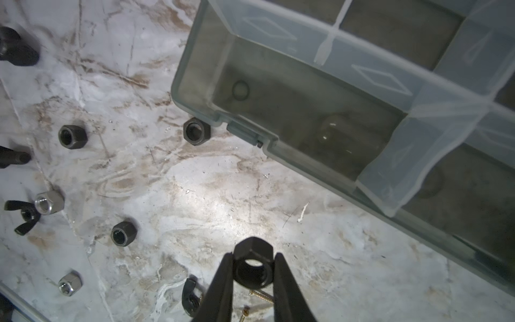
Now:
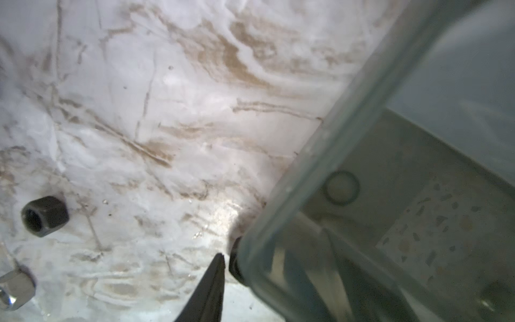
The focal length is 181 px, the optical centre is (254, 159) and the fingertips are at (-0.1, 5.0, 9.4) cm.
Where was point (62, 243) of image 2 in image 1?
[83, 159]
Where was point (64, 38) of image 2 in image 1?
[83, 22]
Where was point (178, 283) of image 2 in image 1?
[159, 167]
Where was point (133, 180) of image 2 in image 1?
[127, 102]
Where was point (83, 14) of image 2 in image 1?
[94, 7]
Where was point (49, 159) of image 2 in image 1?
[74, 100]
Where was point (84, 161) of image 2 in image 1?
[96, 97]
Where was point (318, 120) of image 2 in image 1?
[222, 43]
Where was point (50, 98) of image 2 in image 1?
[74, 59]
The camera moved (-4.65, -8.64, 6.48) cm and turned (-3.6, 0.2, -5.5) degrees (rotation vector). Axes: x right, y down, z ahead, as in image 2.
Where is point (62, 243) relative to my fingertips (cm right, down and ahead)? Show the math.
Same point in image 1: (83, 159)
Lens distortion: small
With the camera's turn undone = (83, 159) rotated by (3.6, -0.2, 5.5) degrees = (82, 131)
Parallax in y = 131 - 243 = -112 px
Pixels from centre = 131 - 159 = -28 px
Depth = (focal length * move down - pixels from centre * move ahead) / parallax = (181 * (-8.64) - (-28) * 6.48) / (-112) = (-1563.84 - (-181.44)) / (-112) = -1382.4 / (-112) = 12.3 cm
Right of the camera ~ -13.1 cm
Down from the camera ~ 5.3 cm
Offset = (right, down, depth) - fingertips = (-13.1, 5.3, 12.3) - (-0.1, 5.0, 9.4) = (-13.0, 0.3, 2.9) cm
If I closed now, would that point be between the fingertips? no
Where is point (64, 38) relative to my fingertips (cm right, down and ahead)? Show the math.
Same point in image 1: (83, 22)
Lens distortion: small, but non-square pixels can throw off triangulation
Estimated depth ~ 9.9 cm
Right of the camera ~ -10.4 cm
Down from the camera ~ -6.2 cm
Offset = (right, down, depth) - fingertips = (-10.4, -6.2, 9.9) - (-0.1, 5.0, 9.4) = (-10.3, -11.2, 0.5) cm
If I closed now, would that point be between the fingertips? no
